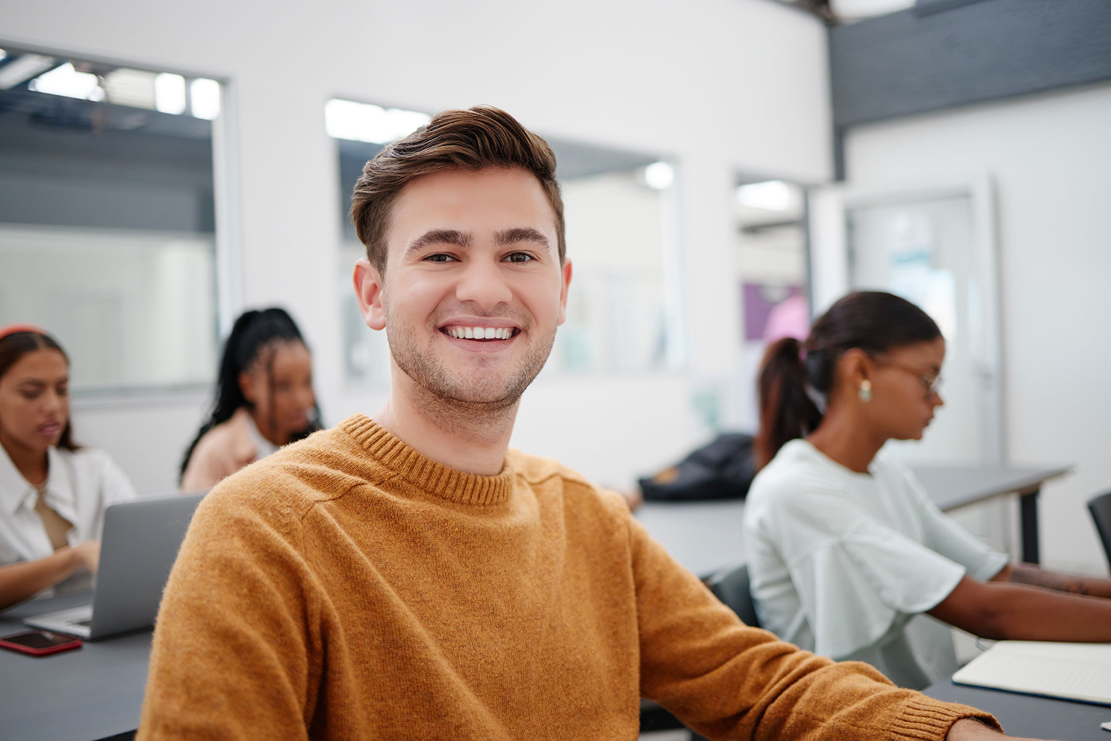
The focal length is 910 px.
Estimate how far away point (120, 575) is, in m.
1.567
